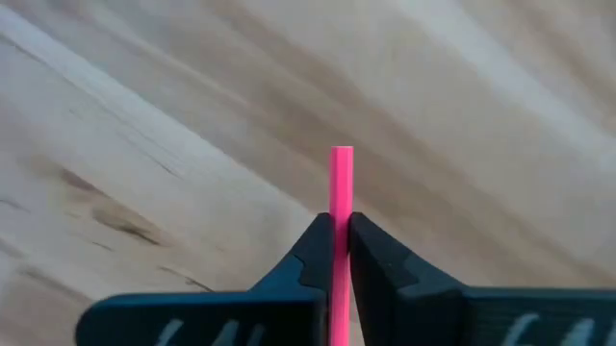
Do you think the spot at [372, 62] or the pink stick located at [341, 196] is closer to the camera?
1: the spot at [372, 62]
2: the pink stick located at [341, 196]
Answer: 2
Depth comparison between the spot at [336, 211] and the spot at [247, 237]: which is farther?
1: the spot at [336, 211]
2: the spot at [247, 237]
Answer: 2
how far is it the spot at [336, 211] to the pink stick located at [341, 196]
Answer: 0.2 inches
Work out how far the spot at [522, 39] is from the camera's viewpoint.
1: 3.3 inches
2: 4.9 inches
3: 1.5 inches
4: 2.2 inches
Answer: 2
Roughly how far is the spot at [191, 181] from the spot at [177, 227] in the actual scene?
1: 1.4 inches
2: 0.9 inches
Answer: 2
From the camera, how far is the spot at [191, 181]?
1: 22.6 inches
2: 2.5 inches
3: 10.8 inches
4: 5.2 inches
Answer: 4
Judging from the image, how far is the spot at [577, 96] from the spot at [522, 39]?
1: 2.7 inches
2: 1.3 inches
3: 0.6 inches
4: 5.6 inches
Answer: 2
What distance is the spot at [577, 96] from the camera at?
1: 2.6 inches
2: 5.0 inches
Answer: 2
